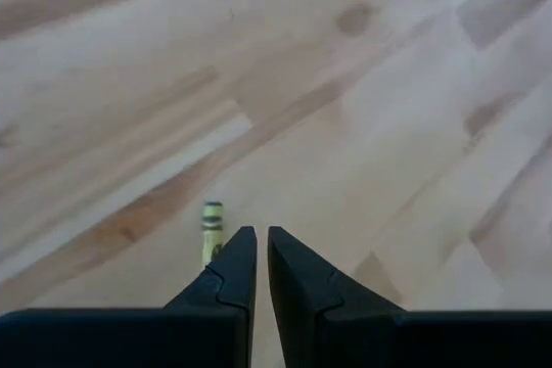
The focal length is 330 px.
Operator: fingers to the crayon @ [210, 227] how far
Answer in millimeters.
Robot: The straight-line distance between the gripper tips and the crayon @ [210, 227] is 53 mm.
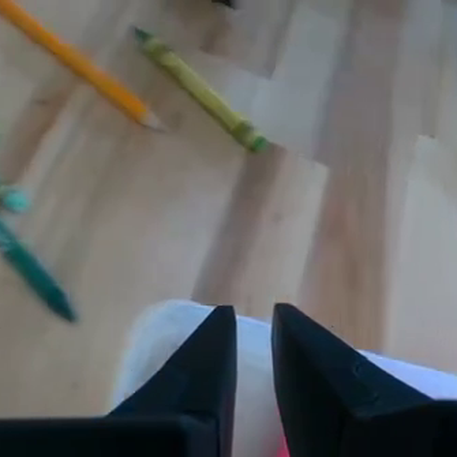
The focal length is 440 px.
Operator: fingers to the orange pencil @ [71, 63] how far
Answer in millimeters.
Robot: The straight-line distance between the gripper tips and the orange pencil @ [71, 63] is 169 mm.
